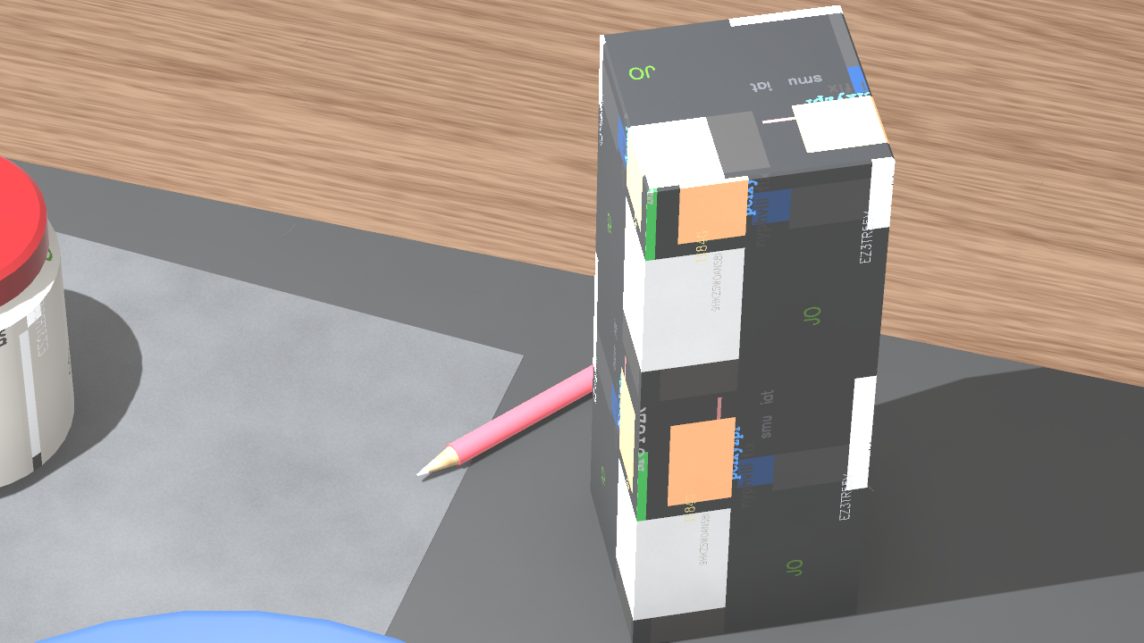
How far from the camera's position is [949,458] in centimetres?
153.0

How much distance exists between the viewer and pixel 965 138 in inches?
105.02

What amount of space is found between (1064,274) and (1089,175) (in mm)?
82

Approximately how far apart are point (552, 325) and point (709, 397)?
0.598 feet

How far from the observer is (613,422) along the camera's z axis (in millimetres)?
1448

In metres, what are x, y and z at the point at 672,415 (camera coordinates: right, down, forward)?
(0.030, 0.028, 1.397)

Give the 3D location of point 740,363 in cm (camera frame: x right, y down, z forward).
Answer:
(5.0, 1.2, 138.6)

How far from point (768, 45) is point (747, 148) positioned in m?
0.044

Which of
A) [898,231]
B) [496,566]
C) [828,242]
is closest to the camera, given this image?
[828,242]

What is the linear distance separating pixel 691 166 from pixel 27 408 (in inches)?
10.65

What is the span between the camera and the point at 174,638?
144.4 cm

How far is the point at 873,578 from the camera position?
1494 millimetres

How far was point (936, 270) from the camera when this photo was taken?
2594 mm

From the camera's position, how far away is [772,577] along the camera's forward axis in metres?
1.461

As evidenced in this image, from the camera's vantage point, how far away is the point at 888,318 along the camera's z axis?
2568 millimetres

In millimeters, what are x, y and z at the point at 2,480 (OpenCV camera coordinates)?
(-183, 51, 1506)

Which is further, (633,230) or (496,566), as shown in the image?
(496,566)

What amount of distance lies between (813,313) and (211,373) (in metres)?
0.259

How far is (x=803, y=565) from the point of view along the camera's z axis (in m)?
1.460

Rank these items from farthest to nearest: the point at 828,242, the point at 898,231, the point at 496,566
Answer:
1. the point at 898,231
2. the point at 496,566
3. the point at 828,242

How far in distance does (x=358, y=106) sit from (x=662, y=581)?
1254 millimetres

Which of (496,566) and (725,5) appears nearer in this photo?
(496,566)
